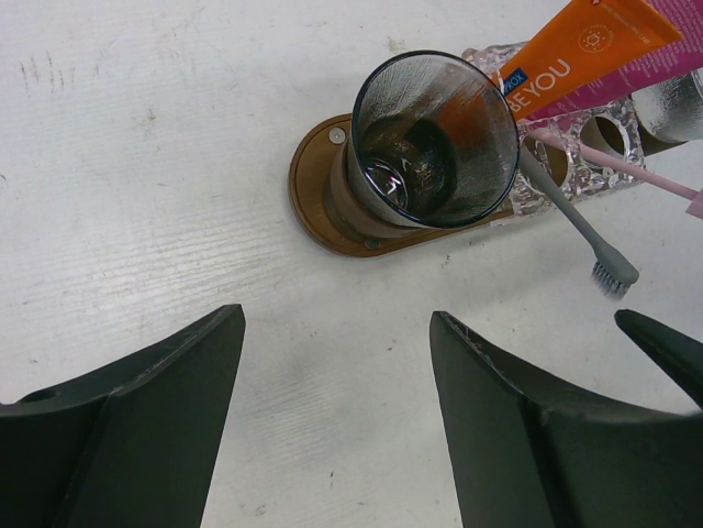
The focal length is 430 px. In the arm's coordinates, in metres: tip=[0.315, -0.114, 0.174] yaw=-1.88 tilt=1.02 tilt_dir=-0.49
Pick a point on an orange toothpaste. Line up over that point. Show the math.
Orange toothpaste: pixel (594, 37)
Where the gripper would land: (281, 317)
Offset right in the picture ≈ 0.121 m
Offset up in the picture ≈ 0.129 m
Picture right, in the arm's axes = (cos(yaw), sin(yaw)) = (cos(-1.88), sin(-1.88)) = (-0.304, -0.953)
Picture up, in the arm's axes = (-sin(yaw), cos(yaw)) = (0.953, -0.304)
Move = offset right × picture right + offset up × picture up = 0.121 × (-0.304, -0.953) + 0.129 × (0.953, -0.304) = (0.086, -0.155) m
New position = tip + move = (0.315, -0.114) + (0.086, -0.155) = (0.401, -0.269) m
Length of the move = √(0.086² + (-0.155)²) = 0.177 m
Lined up before the move (within 0.02 m)? 0.177 ≥ 0.02, so no
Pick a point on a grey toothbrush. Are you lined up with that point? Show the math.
Grey toothbrush: pixel (613, 274)
Where the gripper would land: (281, 317)
Offset right in the picture ≈ 0.125 m
Offset up in the picture ≈ 0.020 m
Picture right, in the arm's axes = (cos(yaw), sin(yaw)) = (cos(-1.88), sin(-1.88)) = (-0.304, -0.953)
Picture up, in the arm's axes = (-sin(yaw), cos(yaw)) = (0.953, -0.304)
Move = offset right × picture right + offset up × picture up = 0.125 × (-0.304, -0.953) + 0.020 × (0.953, -0.304) = (-0.019, -0.125) m
New position = tip + move = (0.315, -0.114) + (-0.019, -0.125) = (0.296, -0.239) m
Length of the move = √((-0.019)² + (-0.125)²) = 0.126 m
Lined up (within 0.02 m)? 0.126 ≥ 0.02, so no
